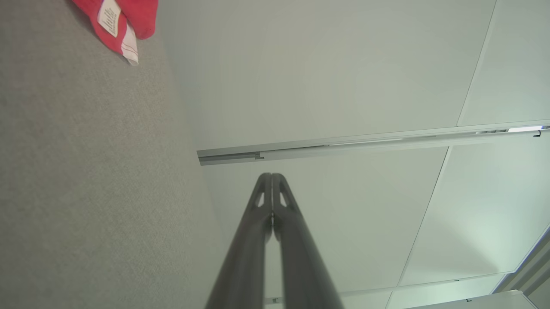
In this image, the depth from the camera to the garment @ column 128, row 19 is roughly 222 mm.
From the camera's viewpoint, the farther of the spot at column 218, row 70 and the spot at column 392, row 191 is the spot at column 392, row 191.
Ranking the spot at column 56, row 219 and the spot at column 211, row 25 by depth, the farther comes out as the spot at column 211, row 25.
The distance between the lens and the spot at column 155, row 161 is 265 mm.
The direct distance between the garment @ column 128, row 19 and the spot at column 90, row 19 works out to 52 mm.
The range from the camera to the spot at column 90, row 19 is 178 mm.
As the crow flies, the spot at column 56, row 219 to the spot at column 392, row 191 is 819 mm.
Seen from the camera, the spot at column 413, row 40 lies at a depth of 496 mm.
